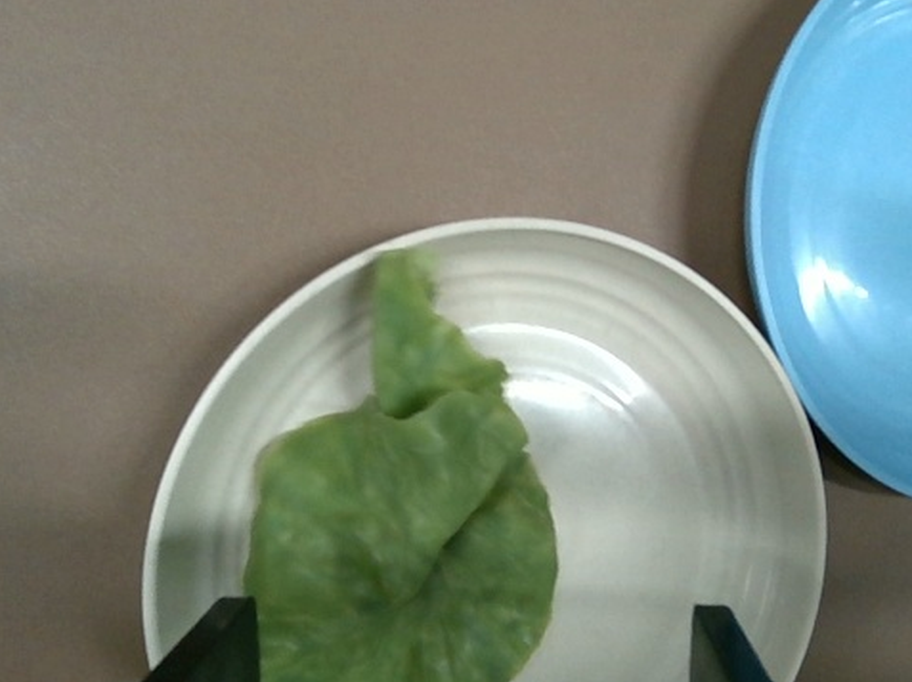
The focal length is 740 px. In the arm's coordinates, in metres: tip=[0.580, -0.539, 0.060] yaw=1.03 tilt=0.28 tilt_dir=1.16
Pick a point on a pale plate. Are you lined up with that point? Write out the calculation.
Pale plate: pixel (672, 446)
Spot straight below the gripper: (446, 582)
Gap right in the image ≈ 0.076 m
Gap up in the image ≈ 0.031 m
Image right, in the arm's axes = (cos(yaw), sin(yaw)) = (cos(1.03), sin(1.03)) = (0.515, 0.857)
Image up, in the arm's axes = (-sin(yaw), cos(yaw)) = (-0.857, 0.515)
Move = gap right × image right + gap up × image up = 0.076 × (0.515, 0.857) + 0.031 × (-0.857, 0.515) = (0.013, 0.081) m
Target = tip + move = (0.580, -0.539) + (0.013, 0.081) = (0.593, -0.458) m
Distance to move = √(0.013² + 0.081²) = 0.082 m
Lined up (within 0.02 m)? 0.082 ≥ 0.02, so no
